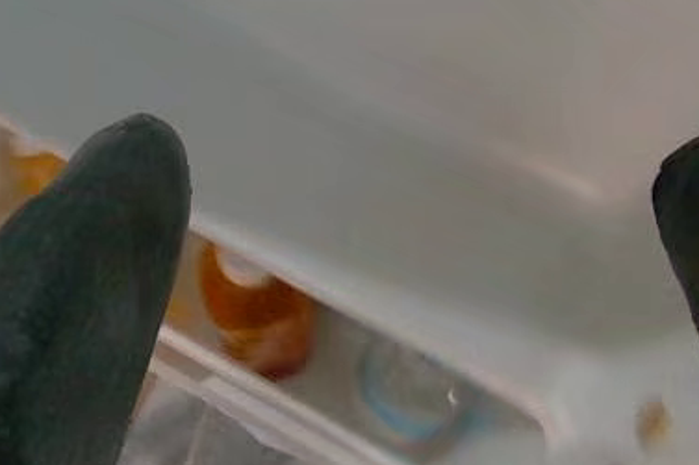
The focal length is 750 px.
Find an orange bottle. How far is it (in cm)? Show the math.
Pixel: (264, 319)
Edge pixels: (200, 288), (310, 349)
Span in pixels = √((310 - 200)² + (349 - 288)²) = 126 px
True span ≈ 6.9 cm
Distance from the camera = focal length · true span / span in pixels = 750 · 6.9 / 126 = 41.1 cm
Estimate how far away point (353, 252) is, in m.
0.214
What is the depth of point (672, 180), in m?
0.096
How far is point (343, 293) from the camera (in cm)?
20.9
